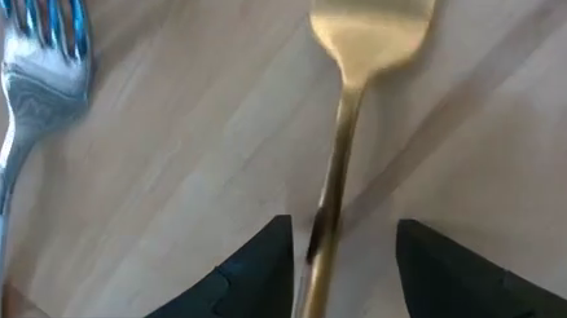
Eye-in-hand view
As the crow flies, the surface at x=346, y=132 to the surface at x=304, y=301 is 2.0 in.
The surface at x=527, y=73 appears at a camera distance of 3.5 in.
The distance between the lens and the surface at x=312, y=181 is 4.3 in.
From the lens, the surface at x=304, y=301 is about 4.6 in away.
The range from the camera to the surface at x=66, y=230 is 5.2 in.
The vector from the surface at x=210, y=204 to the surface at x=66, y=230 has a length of 2.0 in.
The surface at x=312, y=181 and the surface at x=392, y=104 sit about 1.1 in from each other.
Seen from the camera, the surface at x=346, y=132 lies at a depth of 3.9 in.
